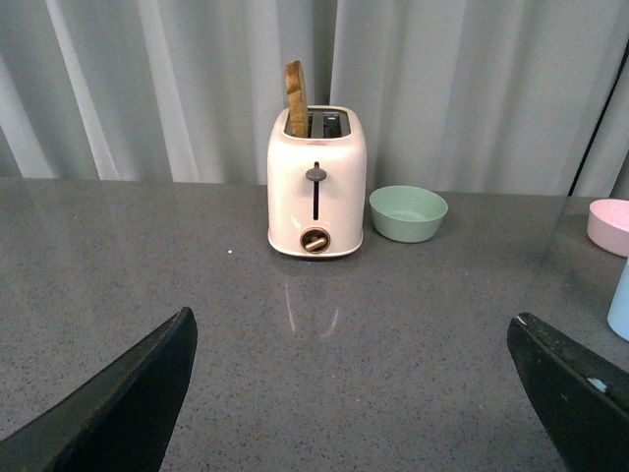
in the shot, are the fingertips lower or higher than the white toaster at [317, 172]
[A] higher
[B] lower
[B] lower
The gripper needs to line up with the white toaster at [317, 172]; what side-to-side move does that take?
0.4 centimeters left
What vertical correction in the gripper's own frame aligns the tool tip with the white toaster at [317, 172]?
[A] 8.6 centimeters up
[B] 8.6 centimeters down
[B] 8.6 centimeters down
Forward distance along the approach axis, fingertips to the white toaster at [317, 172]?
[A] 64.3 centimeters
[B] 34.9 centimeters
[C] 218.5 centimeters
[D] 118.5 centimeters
[B] 34.9 centimeters
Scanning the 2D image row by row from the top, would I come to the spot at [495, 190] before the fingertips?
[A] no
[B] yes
[B] yes
